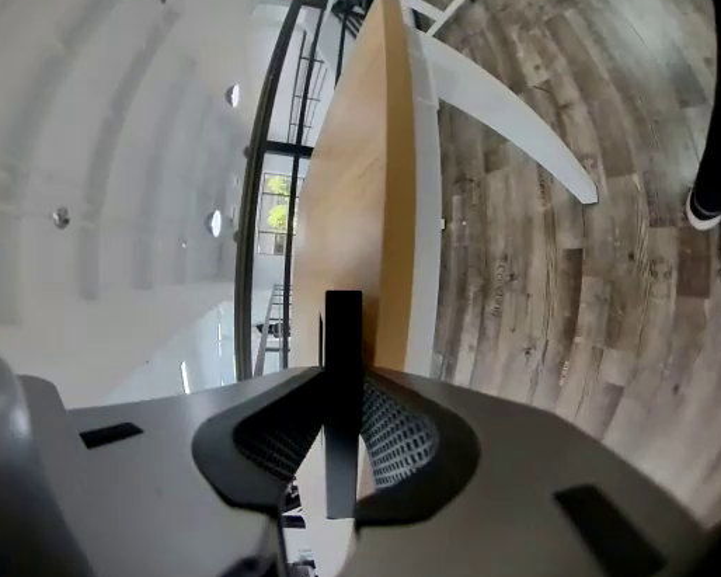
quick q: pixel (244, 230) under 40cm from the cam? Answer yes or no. No
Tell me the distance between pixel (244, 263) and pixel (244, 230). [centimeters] Approx. 14.9cm
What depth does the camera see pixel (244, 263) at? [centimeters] Approx. 87.4cm
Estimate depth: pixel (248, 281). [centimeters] Approx. 90.3cm
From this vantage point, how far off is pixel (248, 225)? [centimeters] Approx. 85.2cm
